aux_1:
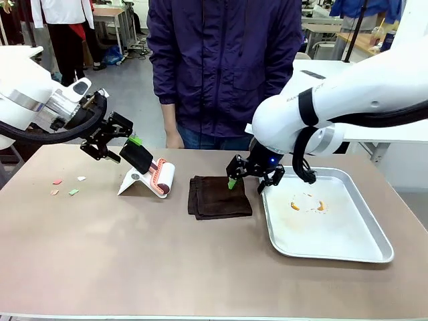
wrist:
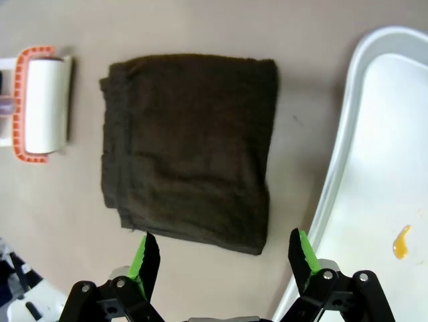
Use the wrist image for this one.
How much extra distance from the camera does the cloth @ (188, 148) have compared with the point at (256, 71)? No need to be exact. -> 0.03 m
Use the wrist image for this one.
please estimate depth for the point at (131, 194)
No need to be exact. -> 0.23 m
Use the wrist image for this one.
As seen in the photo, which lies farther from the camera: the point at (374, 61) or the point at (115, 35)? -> the point at (115, 35)
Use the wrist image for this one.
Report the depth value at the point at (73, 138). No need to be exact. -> 0.26 m
